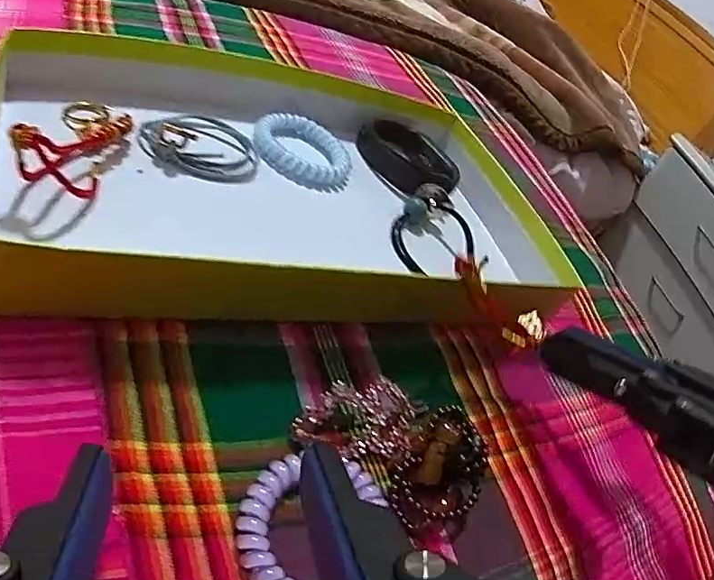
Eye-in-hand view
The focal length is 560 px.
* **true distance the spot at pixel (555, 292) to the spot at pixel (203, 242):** 172 mm
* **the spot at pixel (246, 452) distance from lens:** 161 mm
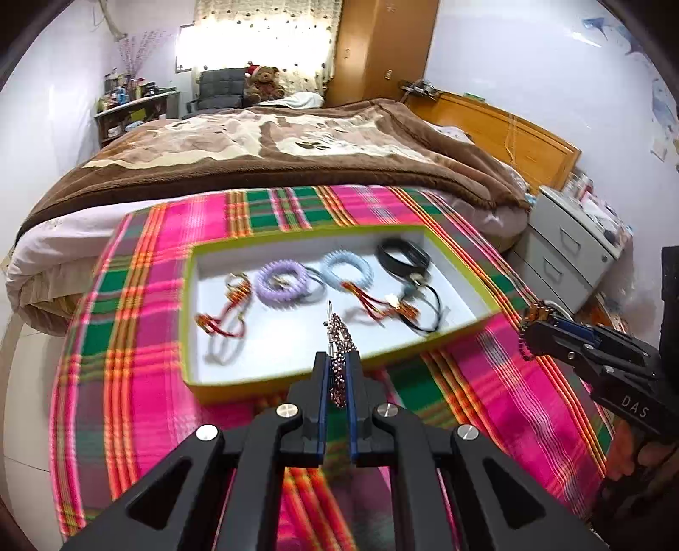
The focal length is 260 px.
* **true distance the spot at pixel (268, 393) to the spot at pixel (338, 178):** 486 mm
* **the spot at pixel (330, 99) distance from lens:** 1990 mm
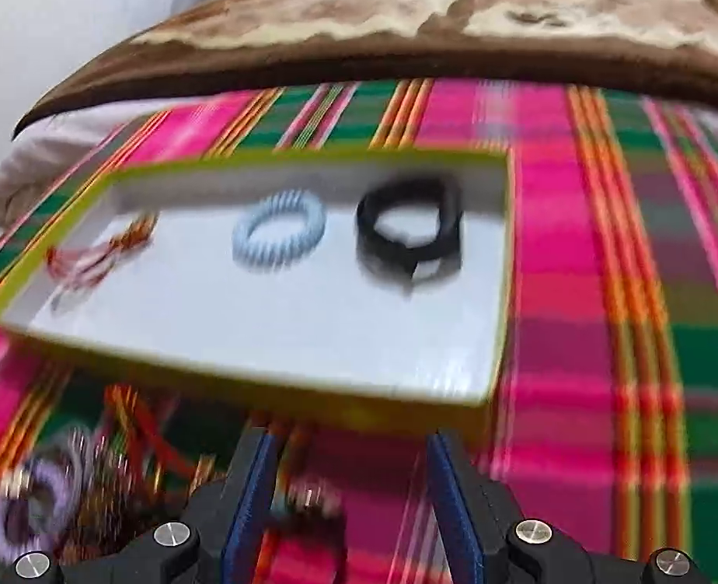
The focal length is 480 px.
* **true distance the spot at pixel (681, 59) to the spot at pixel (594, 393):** 471 mm
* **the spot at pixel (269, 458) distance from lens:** 104 mm
